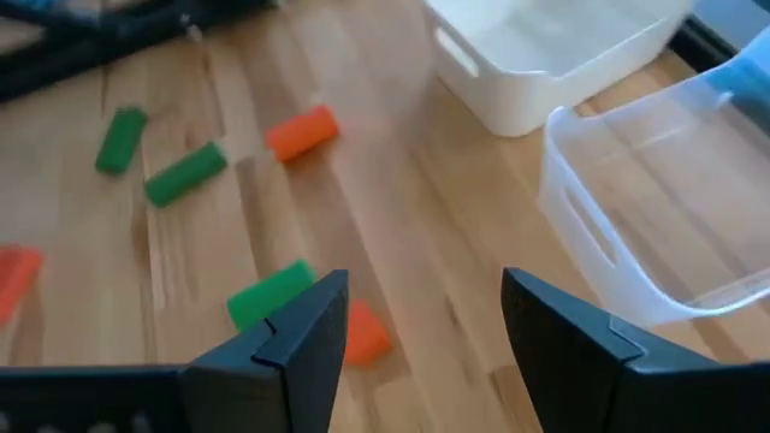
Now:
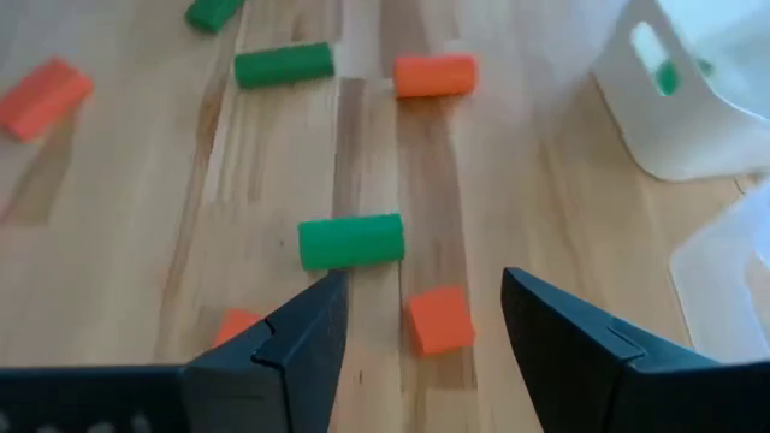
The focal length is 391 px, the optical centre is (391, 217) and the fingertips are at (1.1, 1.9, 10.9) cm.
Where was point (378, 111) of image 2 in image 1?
[271, 180]
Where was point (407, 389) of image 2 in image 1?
[358, 397]
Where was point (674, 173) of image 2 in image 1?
[520, 130]
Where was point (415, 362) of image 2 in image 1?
[359, 375]
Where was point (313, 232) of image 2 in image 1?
[248, 296]
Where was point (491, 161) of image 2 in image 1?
[373, 183]
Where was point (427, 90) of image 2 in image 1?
[298, 149]
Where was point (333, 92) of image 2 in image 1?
[232, 178]
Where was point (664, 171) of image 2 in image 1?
[513, 131]
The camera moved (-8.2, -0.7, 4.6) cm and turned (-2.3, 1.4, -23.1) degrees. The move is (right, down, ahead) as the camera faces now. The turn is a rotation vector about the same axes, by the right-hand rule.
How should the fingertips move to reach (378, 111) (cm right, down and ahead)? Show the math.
Same point in image 1: (271, 180)
Lens distortion: small
Corrected for the turn = (271, 180) rotated by (2.3, -1.4, 23.1) degrees = (288, 117)
Shift in x = 288 - 378 = -90 px
Pixels from centre = 288 - 391 = -103 px
Depth = (focal length * move right - pixels from centre * move ahead) / shift = (391 * (-8.2) - (-103) * 4.6) / (-90) = (-3206.2 - (-473.8)) / (-90) = -2732.4 / (-90) = 30.4 cm
Right of the camera = (x - centre x) * depth / focal length = (378 - 391) * 30.4 / 391 = -1.0 cm
Down from the camera = (y - centre y) * depth / focal length = (111 - 217) * 30.4 / 391 = -8.2 cm
From the fingertips = (right, down, depth) - fingertips = (-1.0, -8.2, 30.4) - (1.1, 1.9, 10.9) = (-2.1, -10.1, 19.5) cm
Is that point where the fingertips would close? no
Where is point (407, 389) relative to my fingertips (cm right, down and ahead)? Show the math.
Same point in image 1: (358, 397)
Lens distortion: small
Corrected for the turn = (358, 397) rotated by (2.3, -1.4, 23.1) degrees = (285, 351)
Shift in x = 285 - 407 = -122 px
Pixels from centre = 285 - 391 = -106 px
Depth = (focal length * move right - pixels from centre * move ahead) / shift = (391 * (-8.2) - (-106) * 4.6) / (-122) = (-3206.2 - (-487.6)) / (-122) = -2718.6 / (-122) = 22.3 cm
Right of the camera = (x - centre x) * depth / focal length = (407 - 391) * 22.3 / 391 = 0.9 cm
Down from the camera = (y - centre y) * depth / focal length = (389 - 217) * 22.3 / 391 = 9.8 cm
From the fingertips = (right, down, depth) - fingertips = (0.9, 9.8, 22.3) - (1.1, 1.9, 10.9) = (-0.2, 7.9, 11.4) cm
Is that point where the fingertips would close? no
